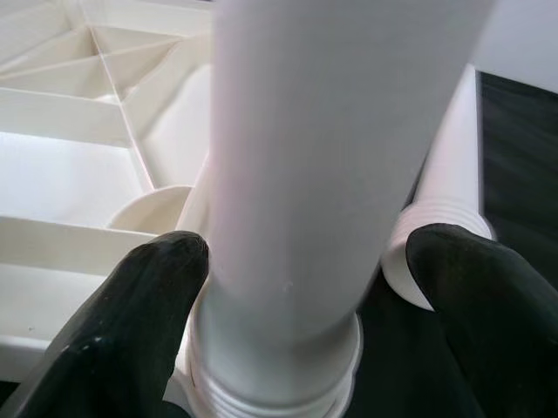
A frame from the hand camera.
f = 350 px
Let me know how far beyond pixel [466, 342] pixel [95, 155] sits along the viewing direction. A rough figure will do. Tell me briefly.
Answer:
By about 151mm.
Quick one: pixel [241, 357] or pixel [334, 210], which is farther out from the camera? Answer in a sentence.
Answer:
It would be pixel [241, 357].
Can you tell how far pixel [154, 257] is from the camera? A rough figure will do. Tell me briefly.
Answer:
Estimated at 74mm.
Depth to pixel [26, 128], please. A rough figure will do. Answer in a sentence.
Answer:
That's 234mm.
Looking at this photo, what's the depth of pixel [229, 331]? A rough figure will do. Tell me briefly.
Answer:
Depth: 86mm.
dist pixel [229, 331] to pixel [26, 128]? A rough figure will do. Tell me briefly.
Answer:
About 234mm, straight-line.
how far pixel [334, 210] from pixel [154, 257]
A rough figure will do. Tell me briefly.
Answer:
About 39mm apart.
